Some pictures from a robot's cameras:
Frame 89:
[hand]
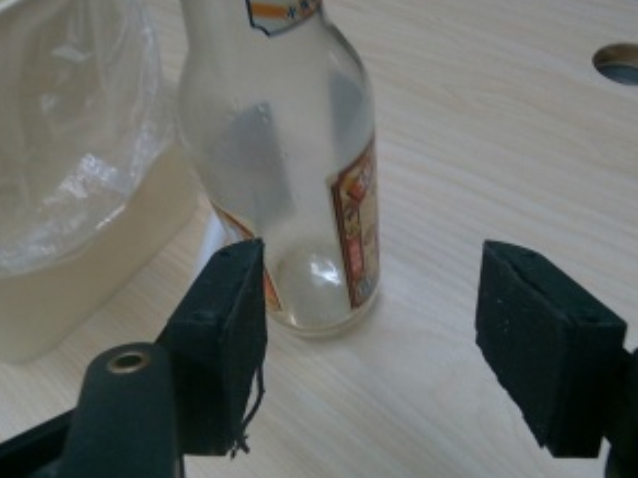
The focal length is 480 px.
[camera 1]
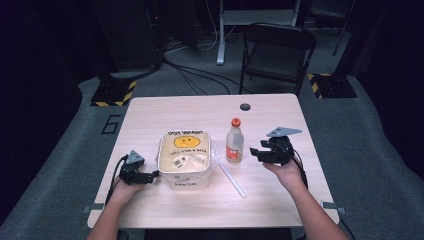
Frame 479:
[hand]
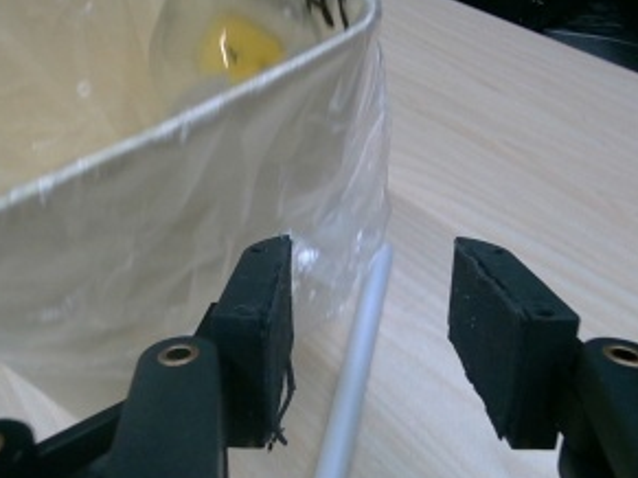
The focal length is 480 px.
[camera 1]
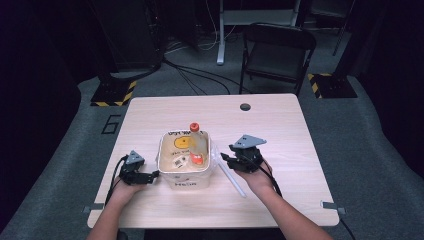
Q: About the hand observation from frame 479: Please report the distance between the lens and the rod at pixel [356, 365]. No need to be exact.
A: Roughly 226 millimeters
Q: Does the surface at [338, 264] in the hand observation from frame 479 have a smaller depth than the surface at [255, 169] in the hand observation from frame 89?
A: No
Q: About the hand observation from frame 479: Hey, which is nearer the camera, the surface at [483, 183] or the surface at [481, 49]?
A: The surface at [483, 183]
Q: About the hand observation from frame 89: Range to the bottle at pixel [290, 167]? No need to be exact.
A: Roughly 139 millimeters
